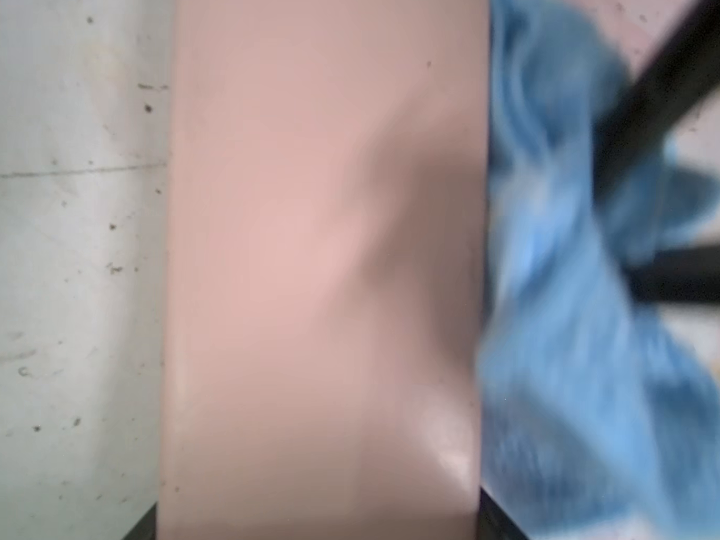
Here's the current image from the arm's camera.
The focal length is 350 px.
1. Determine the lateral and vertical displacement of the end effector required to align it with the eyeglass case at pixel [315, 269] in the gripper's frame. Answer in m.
left: 0.001, up: 0.061
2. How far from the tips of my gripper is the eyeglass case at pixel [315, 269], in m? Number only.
0.061
